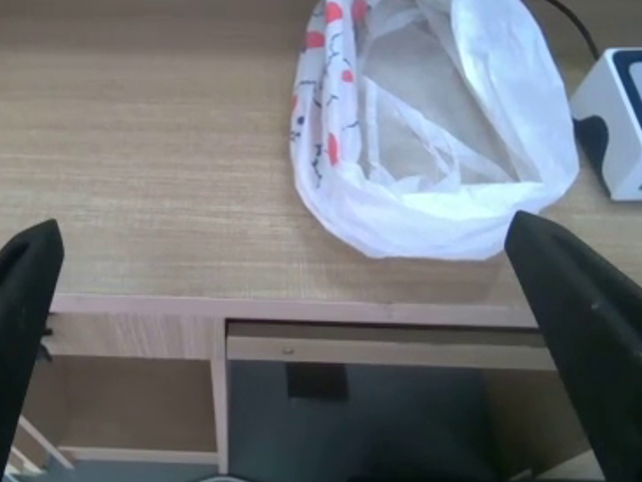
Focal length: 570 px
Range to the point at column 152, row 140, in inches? 18 in
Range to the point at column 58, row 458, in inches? 35 in
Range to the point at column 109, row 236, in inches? 16 in
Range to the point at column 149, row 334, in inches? 19 in
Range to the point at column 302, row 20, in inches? 23 in
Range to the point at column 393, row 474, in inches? 41 in
